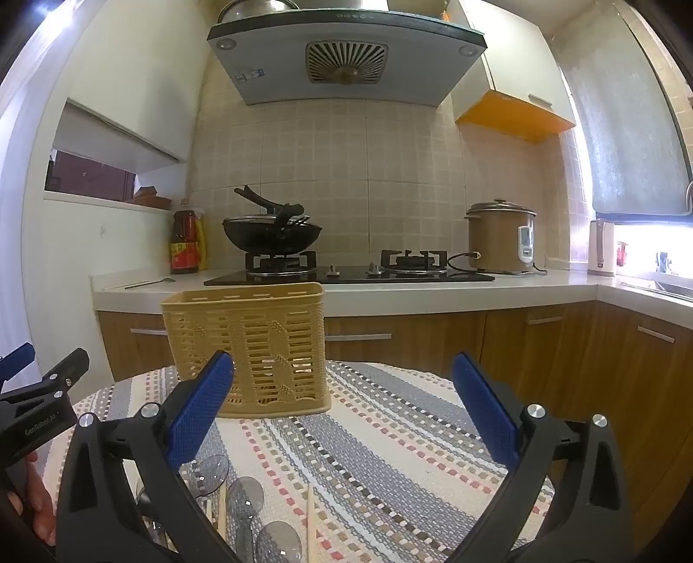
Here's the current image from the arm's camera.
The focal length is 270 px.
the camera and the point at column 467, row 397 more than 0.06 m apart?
yes
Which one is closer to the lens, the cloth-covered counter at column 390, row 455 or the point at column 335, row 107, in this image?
the cloth-covered counter at column 390, row 455
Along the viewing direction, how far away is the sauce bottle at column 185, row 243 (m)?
0.861 m
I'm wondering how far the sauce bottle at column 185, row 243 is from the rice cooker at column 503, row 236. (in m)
1.119 m
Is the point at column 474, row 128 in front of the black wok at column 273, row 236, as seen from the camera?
no
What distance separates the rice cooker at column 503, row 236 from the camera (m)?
0.763 m
